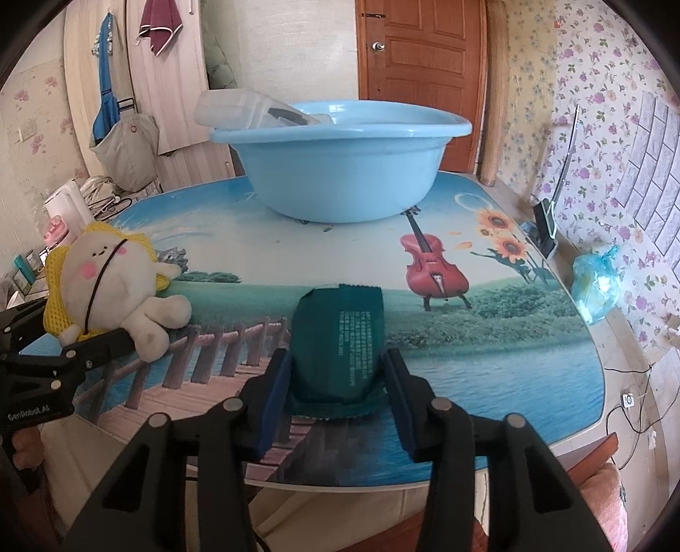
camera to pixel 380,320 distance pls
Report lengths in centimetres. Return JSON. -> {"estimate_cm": 13.6}
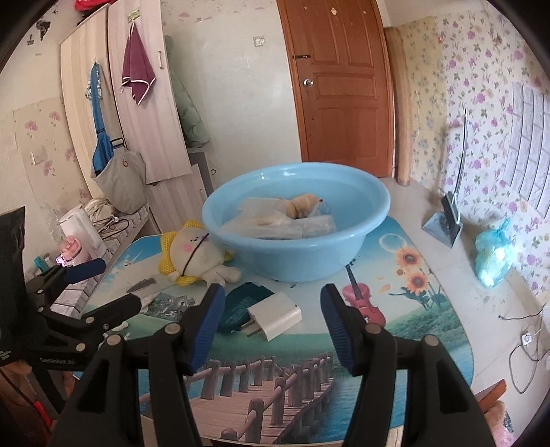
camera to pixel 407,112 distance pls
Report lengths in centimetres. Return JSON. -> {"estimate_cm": 126.5}
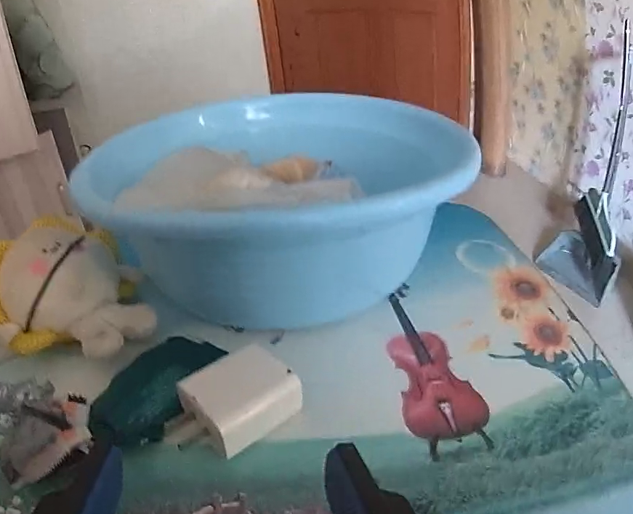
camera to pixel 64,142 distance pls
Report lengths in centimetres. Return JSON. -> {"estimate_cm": 123.2}
